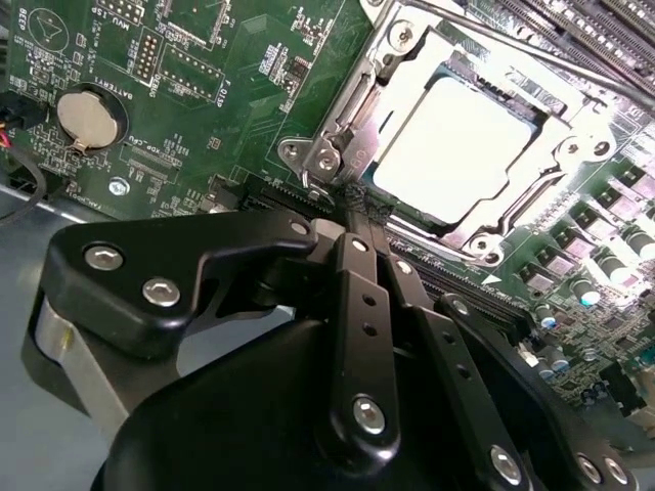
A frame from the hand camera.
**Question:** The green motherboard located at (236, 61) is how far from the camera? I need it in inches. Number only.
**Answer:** 5.1

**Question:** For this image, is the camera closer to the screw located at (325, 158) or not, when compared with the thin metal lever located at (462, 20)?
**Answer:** no

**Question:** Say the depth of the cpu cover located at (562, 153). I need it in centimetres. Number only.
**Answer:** 13.6

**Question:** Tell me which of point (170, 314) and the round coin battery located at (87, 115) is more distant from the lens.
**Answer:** round coin battery located at (87, 115)

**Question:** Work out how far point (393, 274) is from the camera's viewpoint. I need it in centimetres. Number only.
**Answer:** 11.6

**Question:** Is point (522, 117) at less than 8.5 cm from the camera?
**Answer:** no

